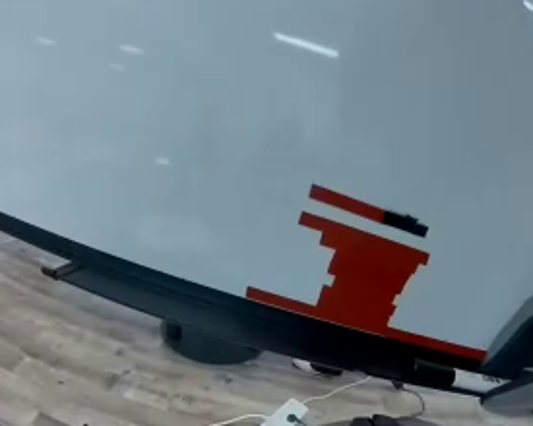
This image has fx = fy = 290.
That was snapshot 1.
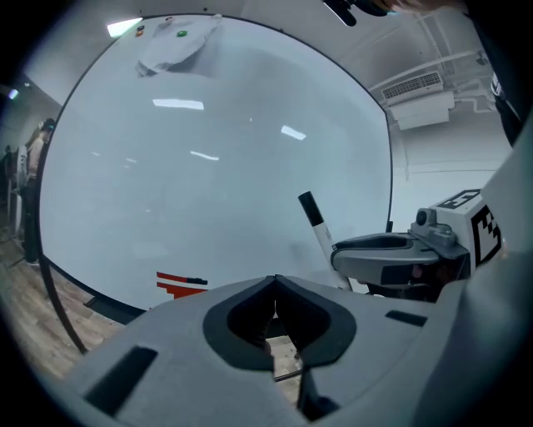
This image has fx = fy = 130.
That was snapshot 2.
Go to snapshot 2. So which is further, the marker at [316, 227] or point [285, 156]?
point [285, 156]
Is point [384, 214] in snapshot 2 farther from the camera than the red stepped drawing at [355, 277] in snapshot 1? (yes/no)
yes
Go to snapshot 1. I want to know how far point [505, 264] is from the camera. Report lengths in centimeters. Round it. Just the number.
18
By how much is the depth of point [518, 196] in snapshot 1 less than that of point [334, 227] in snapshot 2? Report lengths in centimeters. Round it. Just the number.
11
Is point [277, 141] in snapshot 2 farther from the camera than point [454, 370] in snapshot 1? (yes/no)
yes
